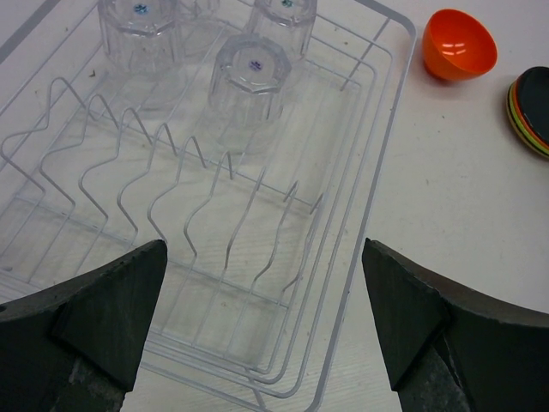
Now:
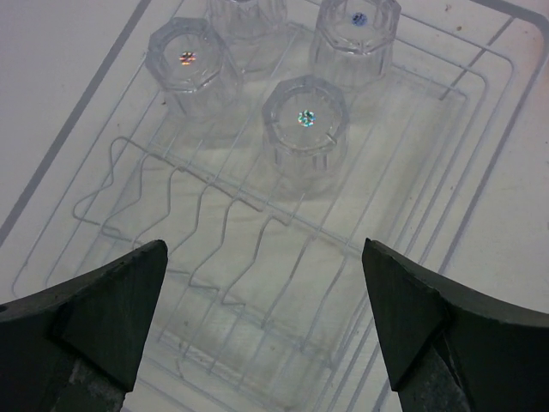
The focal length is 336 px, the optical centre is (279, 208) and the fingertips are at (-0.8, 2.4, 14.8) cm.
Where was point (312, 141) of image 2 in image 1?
[261, 84]
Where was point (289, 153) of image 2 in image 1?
[242, 91]
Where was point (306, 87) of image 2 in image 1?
[254, 42]
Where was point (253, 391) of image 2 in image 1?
[208, 350]
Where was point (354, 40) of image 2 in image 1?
[286, 14]
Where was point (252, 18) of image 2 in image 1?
out of view
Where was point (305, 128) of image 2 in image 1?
[255, 73]
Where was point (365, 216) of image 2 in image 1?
[296, 176]
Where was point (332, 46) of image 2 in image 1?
[270, 18]
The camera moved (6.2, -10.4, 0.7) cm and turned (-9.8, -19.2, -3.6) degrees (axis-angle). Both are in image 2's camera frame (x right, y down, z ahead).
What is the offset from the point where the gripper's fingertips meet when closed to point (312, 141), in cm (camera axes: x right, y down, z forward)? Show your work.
Same point in image 1: (261, 84)
Lens distortion: small
With the camera's turn undone = (261, 84) rotated by (9.8, 19.2, 3.6) degrees = (391, 8)
Parallax in y = 8 − 141 = -133 px
Pixels from centre = 8 − 208 = -200 px
Depth = (focal length × move down − pixels from centre × move ahead) / parallax = (336 × (-10.4) − (-200) × 0.7) / (-133) = (-3494.4 − (-140)) / (-133) = -3354.4 / (-133) = 25.2 cm
Right of the camera = (x − centre x) × depth / focal length = (312 − 279) × 25.2 / 336 = 2.5 cm
Down from the camera = (y − centre y) × depth / focal length = (141 − 208) × 25.2 / 336 = -5.0 cm
Offset = (right, down, depth) − fingertips = (2.5, -5.0, 25.2) − (-0.8, 2.4, 14.8) = (3.3, -7.4, 10.4) cm
Would closing now pinch that exact spot? no
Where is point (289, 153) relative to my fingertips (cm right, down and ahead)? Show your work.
Same point in image 1: (242, 91)
Lens distortion: small
With the camera's turn undone = (242, 91) rotated by (9.8, 19.2, 3.6) degrees = (368, 19)
Parallax in y = 19 − 153 = -134 px
Pixels from centre = 19 − 208 = -189 px
Depth = (focal length × move down − pixels from centre × move ahead) / parallax = (336 × (-10.4) − (-189) × 0.7) / (-134) = (-3494.4 − (-132.3)) / (-134) = -3362.1 / (-134) = 25.1 cm
Right of the camera = (x − centre x) × depth / focal length = (289 − 279) × 25.1 / 336 = 0.7 cm
Down from the camera = (y − centre y) × depth / focal length = (153 − 208) × 25.1 / 336 = -4.1 cm
Offset = (right, down, depth) − fingertips = (0.7, -4.1, 25.1) − (-0.8, 2.4, 14.8) = (1.5, -6.5, 10.3) cm
Would closing now pinch that exact spot? no
